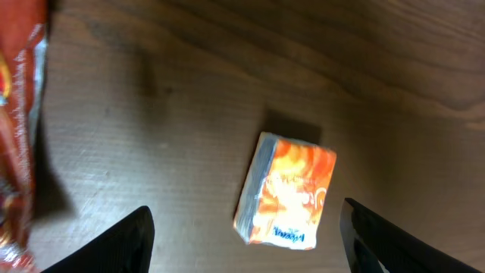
Measured against the orange-and-white packet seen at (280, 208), the orange-red wrapper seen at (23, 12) falls to the left in the image.
Toward the orange-and-white packet, the orange-red wrapper must move in the image in this vertical direction: down.
